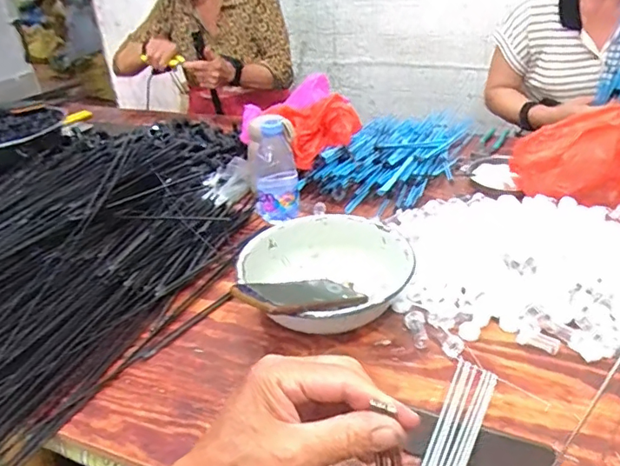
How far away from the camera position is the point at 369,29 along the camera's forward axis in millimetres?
1890

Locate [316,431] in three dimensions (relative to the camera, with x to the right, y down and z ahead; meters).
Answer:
(0.004, 0.110, 0.296)

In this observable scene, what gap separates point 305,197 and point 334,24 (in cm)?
120.5

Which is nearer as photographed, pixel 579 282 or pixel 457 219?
pixel 579 282

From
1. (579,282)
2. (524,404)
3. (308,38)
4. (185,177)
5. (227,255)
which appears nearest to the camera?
(524,404)

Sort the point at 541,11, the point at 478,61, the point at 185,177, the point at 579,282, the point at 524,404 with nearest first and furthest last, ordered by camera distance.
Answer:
the point at 524,404
the point at 579,282
the point at 185,177
the point at 541,11
the point at 478,61

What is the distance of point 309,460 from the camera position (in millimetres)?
287

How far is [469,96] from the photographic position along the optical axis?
1.858 meters

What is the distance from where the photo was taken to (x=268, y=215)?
85.9cm

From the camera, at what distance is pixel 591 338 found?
585 millimetres

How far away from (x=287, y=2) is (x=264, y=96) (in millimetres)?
608

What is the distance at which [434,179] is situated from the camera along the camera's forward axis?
934mm

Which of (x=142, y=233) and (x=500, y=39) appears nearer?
(x=142, y=233)

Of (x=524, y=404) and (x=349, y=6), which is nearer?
(x=524, y=404)

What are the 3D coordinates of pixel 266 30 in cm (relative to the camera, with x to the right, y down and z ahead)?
(-12.8, -58.9, 155.3)

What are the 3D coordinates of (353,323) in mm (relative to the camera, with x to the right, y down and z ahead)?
(49, 102, 599)

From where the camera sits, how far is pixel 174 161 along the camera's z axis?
89.1 cm

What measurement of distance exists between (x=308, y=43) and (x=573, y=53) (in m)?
0.998

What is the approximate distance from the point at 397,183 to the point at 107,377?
1.780 feet

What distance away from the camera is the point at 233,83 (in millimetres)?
1488

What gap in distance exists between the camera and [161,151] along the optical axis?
0.894 meters

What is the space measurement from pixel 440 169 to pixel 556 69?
0.534 m

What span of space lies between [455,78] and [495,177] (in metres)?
1.014
